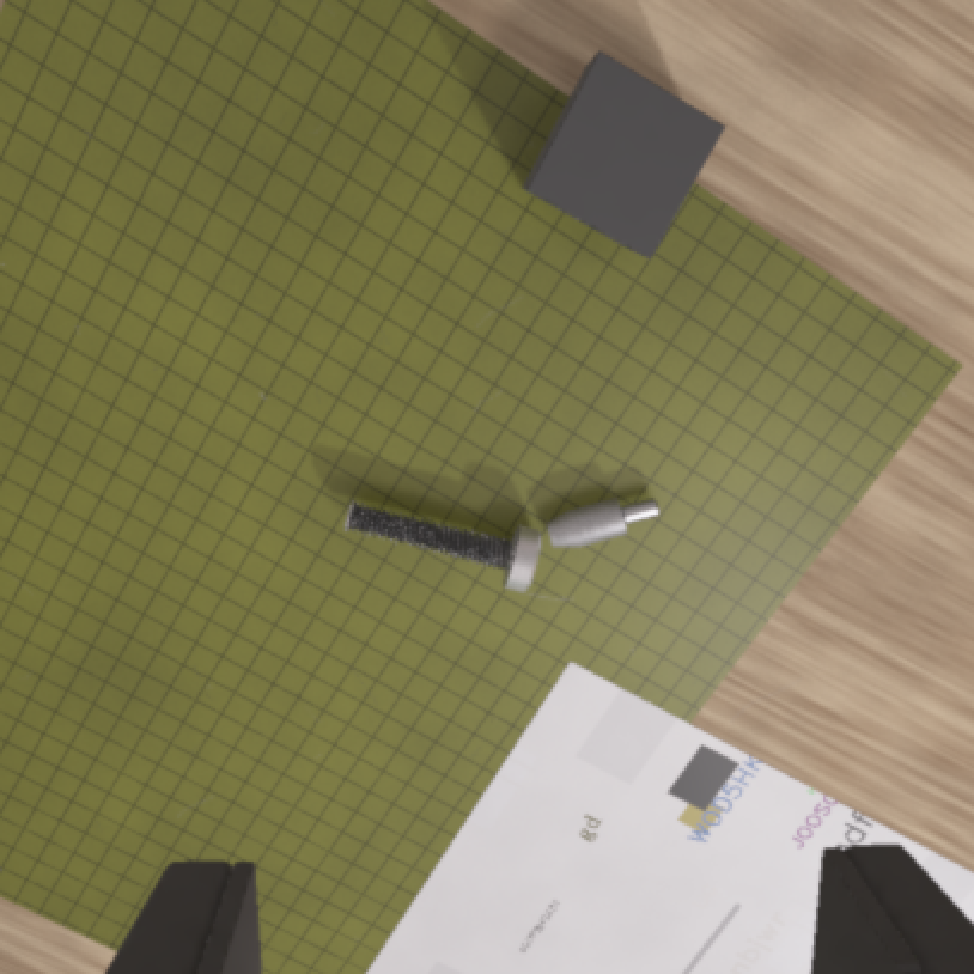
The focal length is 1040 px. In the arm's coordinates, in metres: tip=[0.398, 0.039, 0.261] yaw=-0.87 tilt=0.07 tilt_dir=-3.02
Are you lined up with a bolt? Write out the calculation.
Bolt: pixel (455, 542)
Going straight down, the gripper lands at: (504, 460)
Error right in the image ≈ -0.014 m
Error up in the image ≈ -0.021 m
Image right, in the arm's axes = (cos(yaw), sin(yaw)) = (cos(-0.87), sin(-0.87)) = (0.645, -0.764)
Image up, in the arm's axes = (-sin(yaw), cos(yaw)) = (0.764, 0.645)
Move = error right · image right + error up · image up = -0.014 · (0.645, -0.764) + (-0.021) · (0.764, 0.645) = (-0.025, -0.003) m
Goal = tip + move = (0.398, 0.039) + (-0.025, -0.003) = (0.373, 0.036) m
Distance to move = √((-0.025)² + (-0.003)²) = 0.025 m
Lined up (within 0.02 m)? 0.025 ≥ 0.02, so no
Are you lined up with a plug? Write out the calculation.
Plug: pixel (599, 522)
Going straight down, the gripper lands at: (504, 460)
Error right in the image ≈ 0.028 m
Error up in the image ≈ -0.015 m
Image right, in the arm's axes = (cos(yaw), sin(yaw)) = (cos(-0.87), sin(-0.87)) = (0.645, -0.764)
Image up, in the arm's axes = (-sin(yaw), cos(yaw)) = (0.764, 0.645)
Move = error right · image right + error up · image up = 0.028 · (0.645, -0.764) + (-0.015) · (0.764, 0.645) = (0.007, -0.031) m
Goal = tip + move = (0.398, 0.039) + (0.007, -0.031) = (0.405, 0.008) m
Distance to move = √(0.007² + (-0.031)²) = 0.032 m
Lined up (within 0.02 m)? 0.032 ≥ 0.02, so no
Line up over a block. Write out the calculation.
Block: pixel (623, 154)
Going straight down, the gripper lands at: (504, 460)
Error right in the image ≈ 0.027 m
Error up in the image ≈ 0.085 m
Image right, in the arm's axes = (cos(yaw), sin(yaw)) = (cos(-0.87), sin(-0.87)) = (0.645, -0.764)
Image up, in the arm's axes = (-sin(yaw), cos(yaw)) = (0.764, 0.645)
Move = error right · image right + error up · image up = 0.027 · (0.645, -0.764) + 0.085 · (0.764, 0.645) = (0.082, 0.034) m
Goal = tip + move = (0.398, 0.039) + (0.082, 0.034) = (0.480, 0.073) m
Distance to move = √(0.082² + 0.034²) = 0.089 m
Lined up before moving (within 0.02 m)? 0.089 ≥ 0.02, so no
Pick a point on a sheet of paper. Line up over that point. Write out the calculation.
Sheet of paper: pixel (680, 941)
Going straight down, the gripper lands at: (504, 460)
Error right in the image ≈ 0.062 m
Error up in the image ≈ -0.171 m
Image right, in the arm's axes = (cos(yaw), sin(yaw)) = (cos(-0.87), sin(-0.87)) = (0.645, -0.764)
Image up, in the arm's axes = (-sin(yaw), cos(yaw)) = (0.764, 0.645)
Move = error right · image right + error up · image up = 0.062 · (0.645, -0.764) + (-0.171) · (0.764, 0.645) = (-0.091, -0.158) m
Goal = tip + move = (0.398, 0.039) + (-0.091, -0.158) = (0.307, -0.119) m
Distance to move = √((-0.091)² + (-0.158)²) = 0.182 m
Lined up before moving (within 0.02 m)? 0.182 ≥ 0.02, so no
